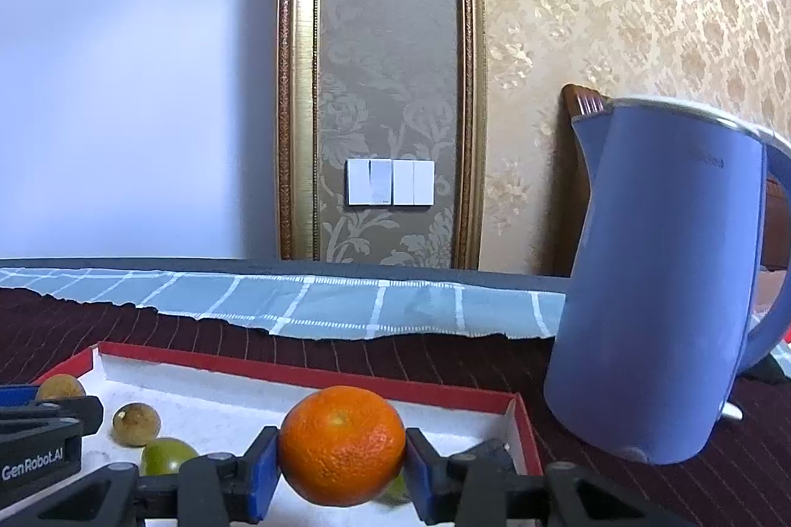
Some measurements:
Q: Is the orange @ (341, 440) more than 7cm wide from edge to edge? (yes/no)
A: No
Q: The orange @ (341, 440) stays put; if you carried the blue kettle there, would you move it right or left across the image?
A: Left
Q: What is the depth of the orange @ (341, 440) relative to the blue kettle, as seen from the camera: closer or farther?
A: Closer
